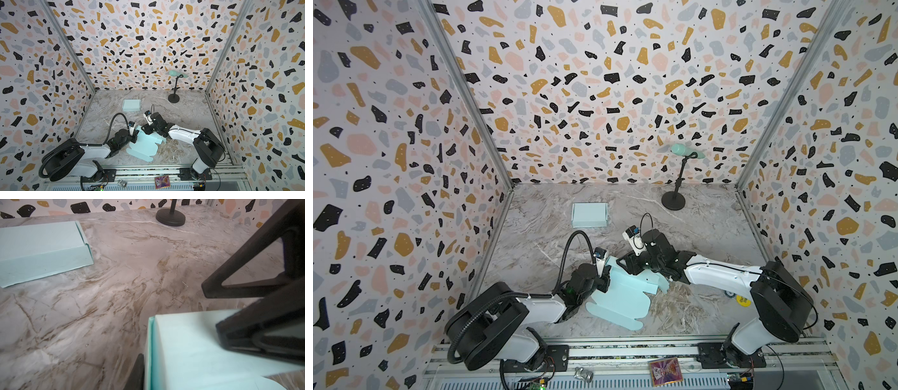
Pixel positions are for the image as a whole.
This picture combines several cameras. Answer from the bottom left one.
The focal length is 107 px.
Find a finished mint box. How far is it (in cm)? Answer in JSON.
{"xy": [41, 248], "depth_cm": 18.6}
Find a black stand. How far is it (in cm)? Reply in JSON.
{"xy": [170, 217], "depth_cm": 38.9}
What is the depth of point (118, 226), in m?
0.345
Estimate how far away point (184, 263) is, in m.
0.274
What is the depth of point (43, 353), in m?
0.138
